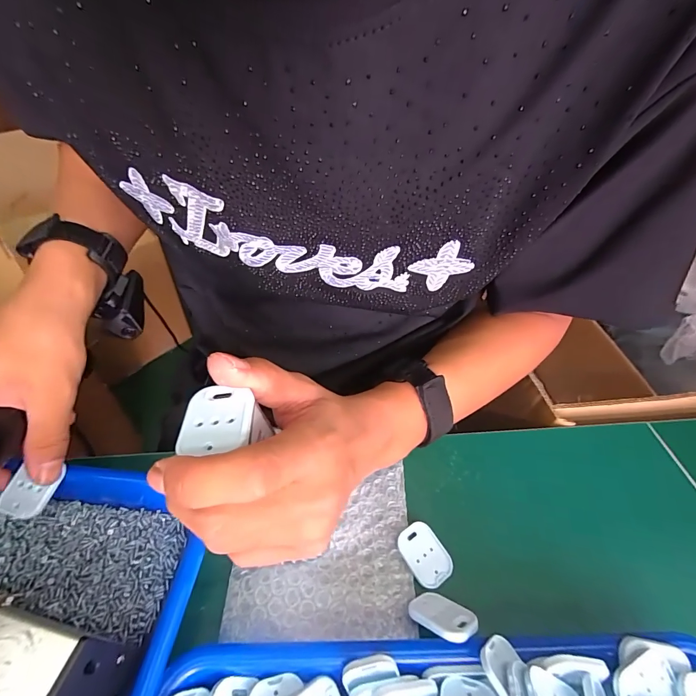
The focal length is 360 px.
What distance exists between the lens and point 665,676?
0.660 feet

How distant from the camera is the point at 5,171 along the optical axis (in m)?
1.176

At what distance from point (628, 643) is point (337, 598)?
0.172 meters

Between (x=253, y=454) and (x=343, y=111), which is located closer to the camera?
(x=253, y=454)

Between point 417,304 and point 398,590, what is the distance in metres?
0.199

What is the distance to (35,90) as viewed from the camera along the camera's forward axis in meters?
0.198

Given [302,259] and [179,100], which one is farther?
[302,259]

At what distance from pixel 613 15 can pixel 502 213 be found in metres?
0.084

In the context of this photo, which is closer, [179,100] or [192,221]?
[179,100]

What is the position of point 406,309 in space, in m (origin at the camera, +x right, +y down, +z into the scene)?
(0.043, -0.029, 0.269)

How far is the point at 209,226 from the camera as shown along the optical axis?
0.232 metres

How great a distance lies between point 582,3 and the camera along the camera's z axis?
13.9cm

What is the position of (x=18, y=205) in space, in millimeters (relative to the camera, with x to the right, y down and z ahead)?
(-1101, -477, 1216)

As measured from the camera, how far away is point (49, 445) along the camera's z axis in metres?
0.243

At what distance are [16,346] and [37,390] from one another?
0.030 meters

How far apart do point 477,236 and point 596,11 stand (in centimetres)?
9.9

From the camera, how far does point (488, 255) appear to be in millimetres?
225

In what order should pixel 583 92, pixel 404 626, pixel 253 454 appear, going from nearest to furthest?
1. pixel 253 454
2. pixel 583 92
3. pixel 404 626

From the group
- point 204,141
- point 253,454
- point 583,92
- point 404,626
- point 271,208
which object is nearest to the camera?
point 253,454

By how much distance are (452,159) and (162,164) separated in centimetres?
16.0

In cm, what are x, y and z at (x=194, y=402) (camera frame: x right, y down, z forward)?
(-7.1, 2.5, 16.7)

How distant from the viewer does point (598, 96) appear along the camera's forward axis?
15.7 centimetres

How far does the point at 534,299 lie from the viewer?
0.281m
